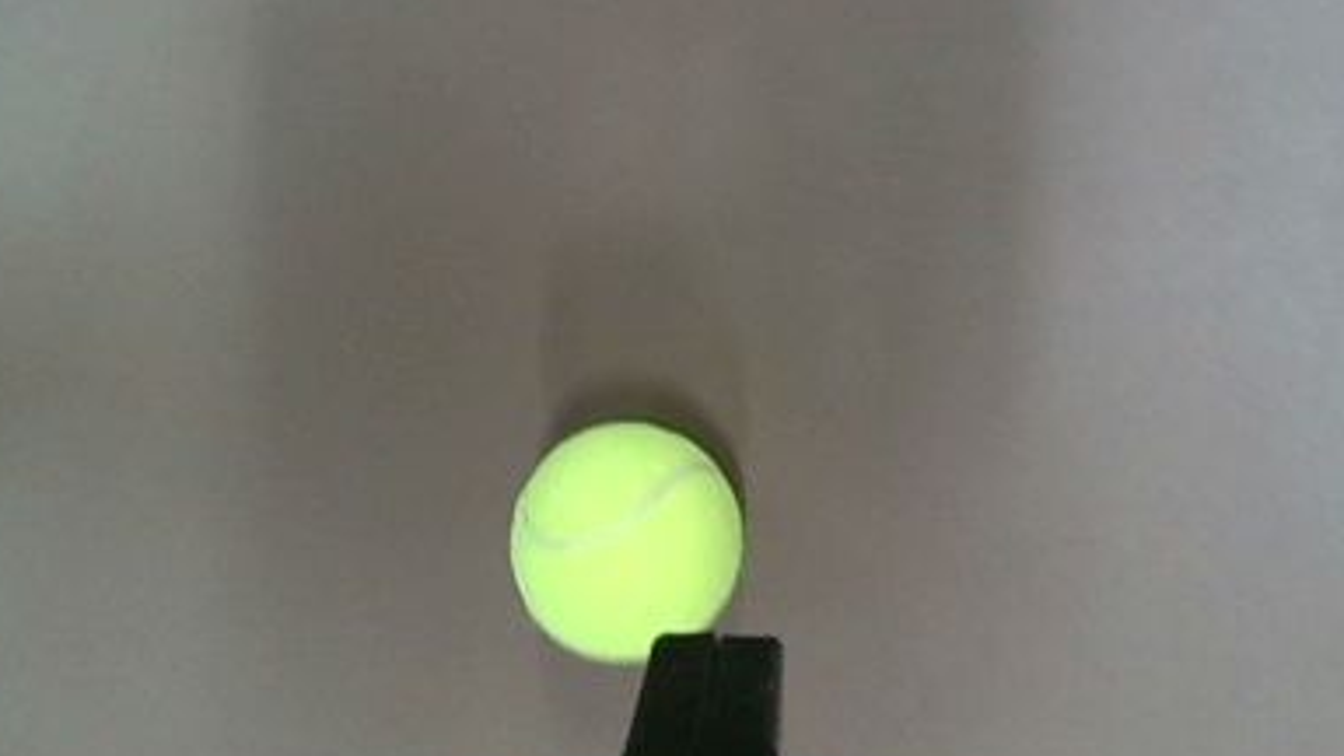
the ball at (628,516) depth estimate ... 33.3 centimetres
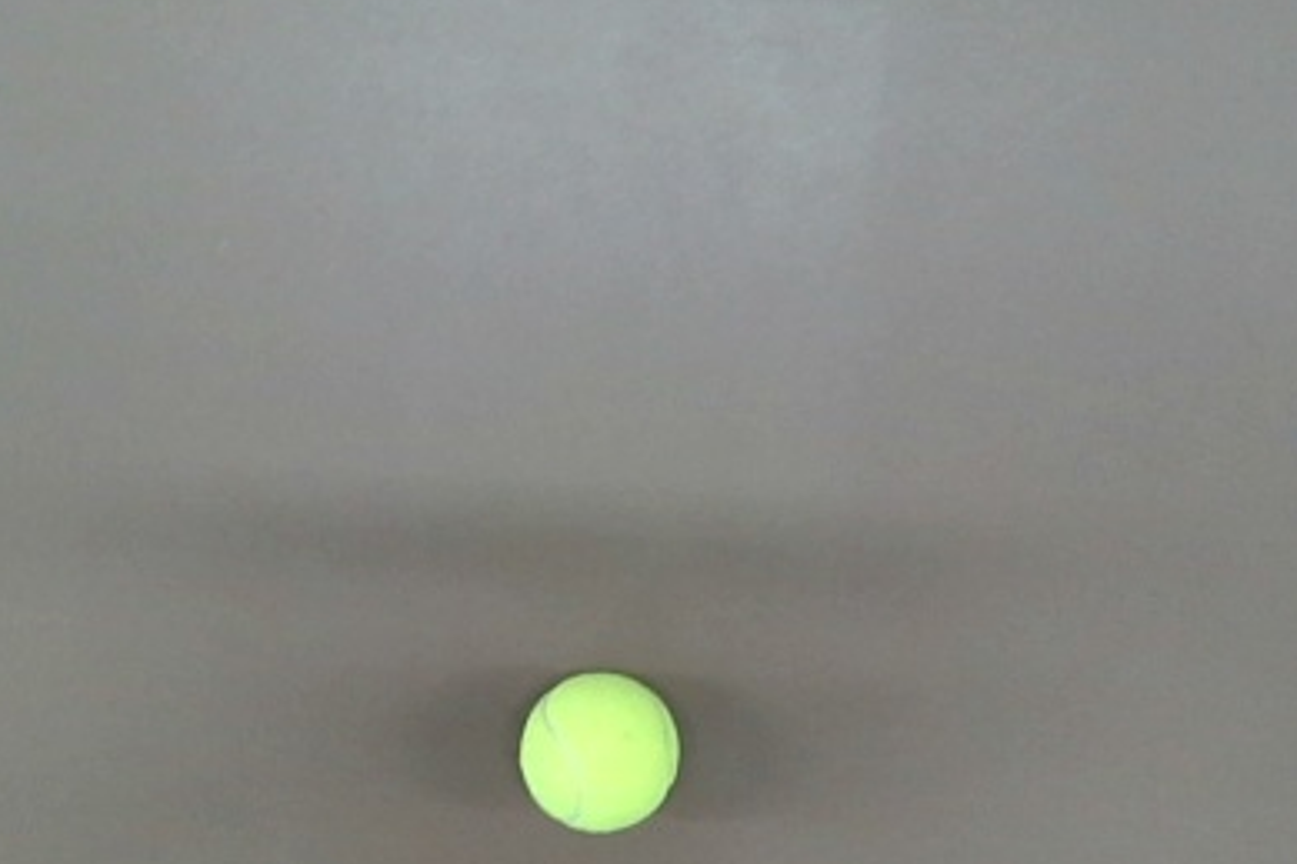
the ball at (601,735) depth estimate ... 50.0 centimetres
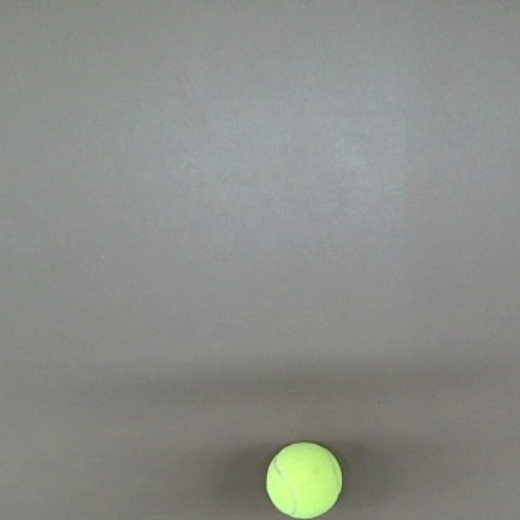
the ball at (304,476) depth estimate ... 50.3 centimetres
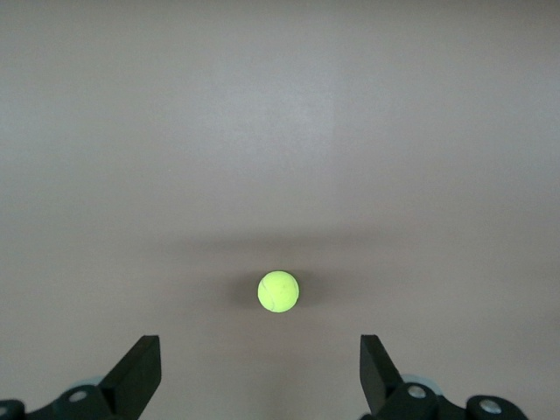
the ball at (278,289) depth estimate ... 50.8 centimetres
